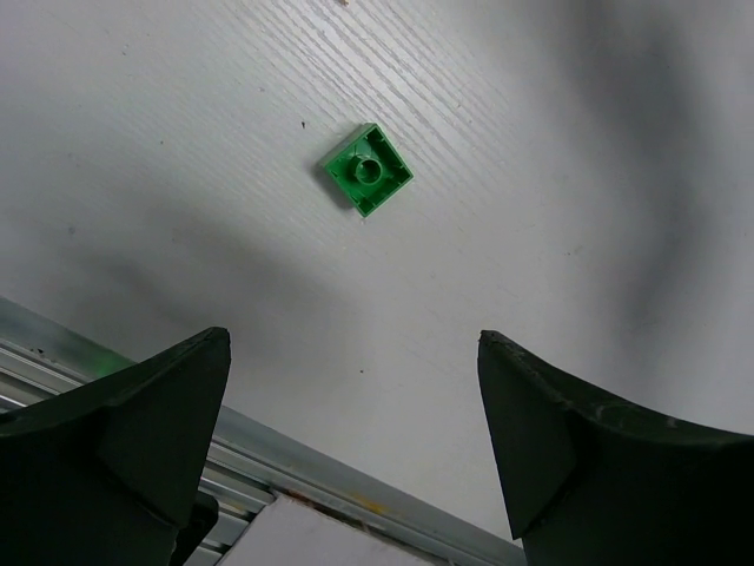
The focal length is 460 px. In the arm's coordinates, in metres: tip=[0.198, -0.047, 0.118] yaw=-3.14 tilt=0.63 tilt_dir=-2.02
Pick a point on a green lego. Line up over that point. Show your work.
Green lego: at (365, 165)
Going straight down, the gripper lands at: (298, 257)
Offset right in the picture ~ 0.032 m
Offset up in the picture ~ 0.047 m
Picture right, in the arm's axes = (cos(yaw), sin(yaw)) = (cos(-3.14), sin(-3.14)) = (-1.000, -0.002)
Picture up, in the arm's axes = (-sin(yaw), cos(yaw)) = (0.002, -1.000)
Move = offset right * picture right + offset up * picture up = 0.032 * (-1.000, -0.002) + 0.047 * (0.002, -1.000) = (-0.032, -0.047) m
New position = tip + move = (0.198, -0.047) + (-0.032, -0.047) = (0.166, -0.094) m
Distance to move = sqrt((-0.032)**2 + (-0.047)**2) = 0.057 m
Lined up before the move (within 0.02 m)? 0.057 >= 0.02, so no
